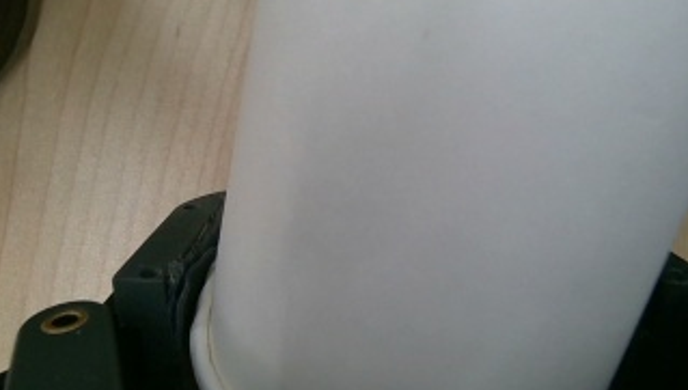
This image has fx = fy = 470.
Prompt: Pixel <147, 272> is less than 50 mm from camera, true? (yes/no)
Response: No

Prompt: does pixel <249, 14> exceed 300 mm in distance from the camera
(yes/no)
Response: No

Prompt: Find the depth of pixel <95, 350>. (in millimetres) Use a full sentence.
Response: The camera depth at pixel <95, 350> is 61 mm.

